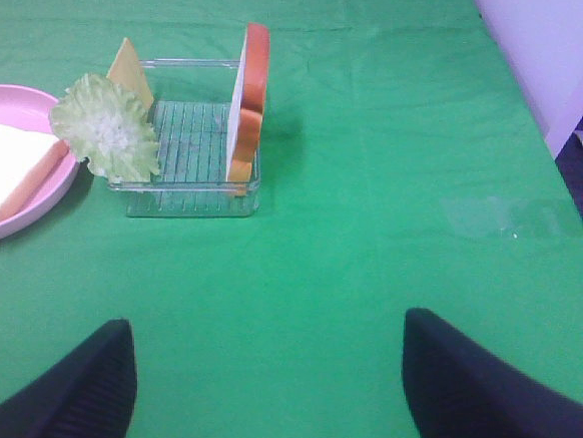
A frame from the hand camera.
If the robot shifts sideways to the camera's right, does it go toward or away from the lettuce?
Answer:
Away from
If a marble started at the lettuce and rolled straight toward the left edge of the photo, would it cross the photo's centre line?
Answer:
No
